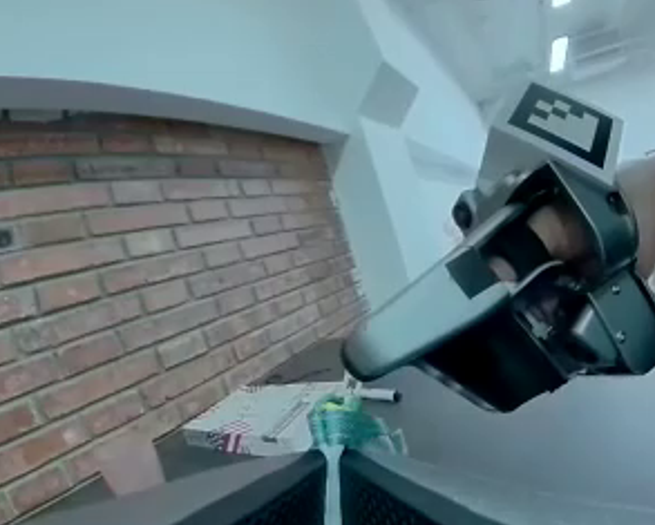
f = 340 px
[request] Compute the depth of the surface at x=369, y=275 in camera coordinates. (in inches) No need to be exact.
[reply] Its depth is about 51 inches.
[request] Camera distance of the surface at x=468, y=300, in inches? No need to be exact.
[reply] 5 inches or so.
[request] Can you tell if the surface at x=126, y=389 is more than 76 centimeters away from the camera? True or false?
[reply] false
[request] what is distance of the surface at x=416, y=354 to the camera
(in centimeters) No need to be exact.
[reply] Roughly 14 centimeters.
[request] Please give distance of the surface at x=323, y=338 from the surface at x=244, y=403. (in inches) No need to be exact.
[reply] That's roughly 19 inches.
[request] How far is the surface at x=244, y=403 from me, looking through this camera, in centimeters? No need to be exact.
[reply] 59 centimeters from the camera.
